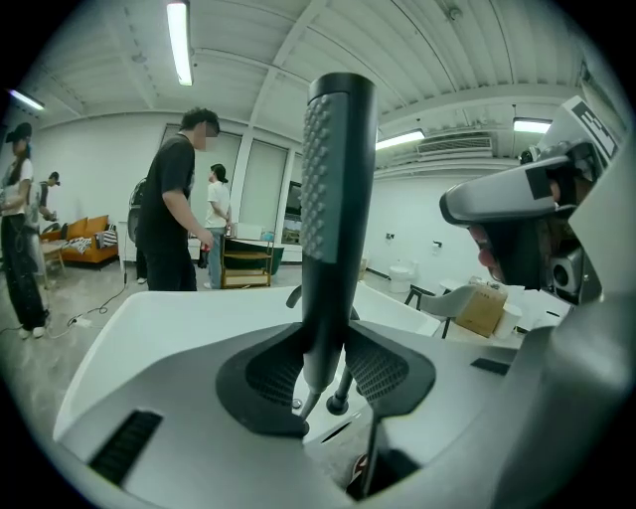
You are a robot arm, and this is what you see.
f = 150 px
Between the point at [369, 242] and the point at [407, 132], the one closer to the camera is the point at [407, 132].
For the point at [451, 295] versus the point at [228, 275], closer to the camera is the point at [451, 295].
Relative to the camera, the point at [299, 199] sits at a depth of 11.2 ft.
